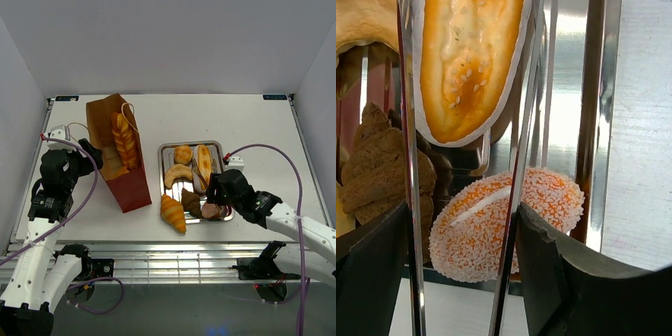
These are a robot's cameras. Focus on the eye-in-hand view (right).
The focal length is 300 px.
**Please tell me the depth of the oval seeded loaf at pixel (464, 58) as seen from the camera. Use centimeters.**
17.2 centimeters

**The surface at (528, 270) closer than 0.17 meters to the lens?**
yes

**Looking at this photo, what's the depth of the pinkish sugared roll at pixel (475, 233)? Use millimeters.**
178 millimeters

